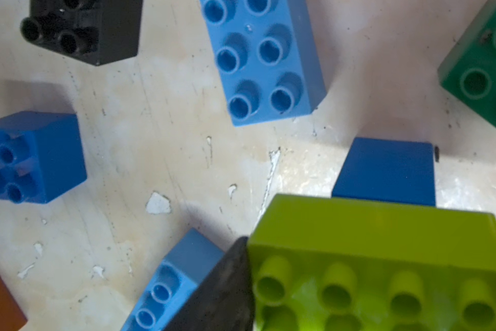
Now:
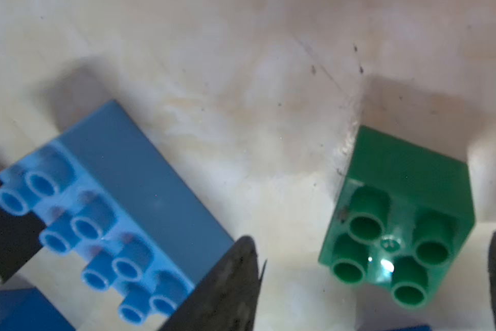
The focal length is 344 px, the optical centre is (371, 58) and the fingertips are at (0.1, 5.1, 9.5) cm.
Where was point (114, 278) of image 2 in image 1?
[248, 60]
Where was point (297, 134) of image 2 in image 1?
out of view
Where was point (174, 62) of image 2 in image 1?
out of view
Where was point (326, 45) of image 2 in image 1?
out of view
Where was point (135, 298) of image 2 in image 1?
[253, 87]
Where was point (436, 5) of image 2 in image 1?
out of view
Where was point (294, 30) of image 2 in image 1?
out of view
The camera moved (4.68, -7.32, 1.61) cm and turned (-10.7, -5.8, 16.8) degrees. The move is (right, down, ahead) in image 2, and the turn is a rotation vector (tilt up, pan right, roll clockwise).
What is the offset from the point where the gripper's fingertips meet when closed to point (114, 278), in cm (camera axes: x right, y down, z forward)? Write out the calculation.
Same point in image 1: (248, 60)
Lens distortion: small
Corrected for the turn = (248, 60) rotated by (10.7, 5.8, -16.8) degrees = (281, 27)
Disparity in y = 27 - 278 = -251 px
Pixels from centre = 27 - 58 = -31 px
Depth = (focal length × move down - pixels from centre × move ahead) / disparity = (344 × (-7.32) - (-31) × 1.61) / (-251) = (-2518.08 - (-49.91)) / (-251) = -2468.17 / (-251) = 9.8 cm
Right of the camera ≈ -7.3 cm
Down from the camera ≈ 5.9 cm
Offset = (right, down, depth) - fingertips = (-7.3, 5.9, 9.8) - (0.1, 5.1, 9.5) = (-7.4, 0.8, 0.3) cm
Between the fingers? no
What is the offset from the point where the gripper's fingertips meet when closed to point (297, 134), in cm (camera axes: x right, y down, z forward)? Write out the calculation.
Same point in image 1: out of view, so can't triangulate
Depth ≈ 10.2 cm
Right of the camera ≈ -2.2 cm
Down from the camera ≈ 2.1 cm
Offset = (right, down, depth) - fingertips = (-2.2, 2.1, 10.2) - (0.1, 5.1, 9.5) = (-2.3, -3.0, 0.7) cm
Between the fingers? no
